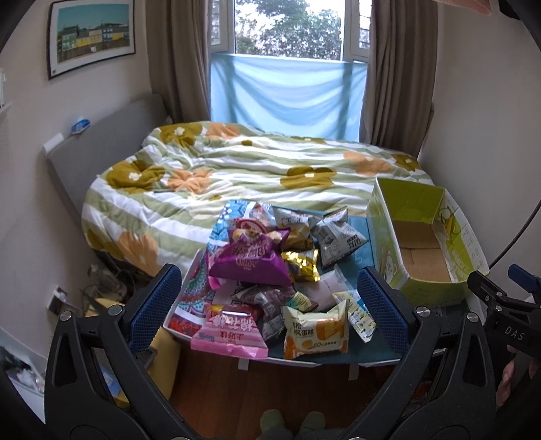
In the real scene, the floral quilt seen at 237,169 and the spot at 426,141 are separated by 1508 millimetres, point to point.
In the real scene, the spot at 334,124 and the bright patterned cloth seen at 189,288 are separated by 1581 millimetres, point to point.
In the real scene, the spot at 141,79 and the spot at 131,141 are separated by 643 millimetres, point to point.
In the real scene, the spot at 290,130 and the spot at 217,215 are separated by 1066 millimetres, point to point.
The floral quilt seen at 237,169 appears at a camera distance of 1167 millimetres.
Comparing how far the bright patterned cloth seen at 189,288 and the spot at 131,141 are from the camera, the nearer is the bright patterned cloth seen at 189,288.
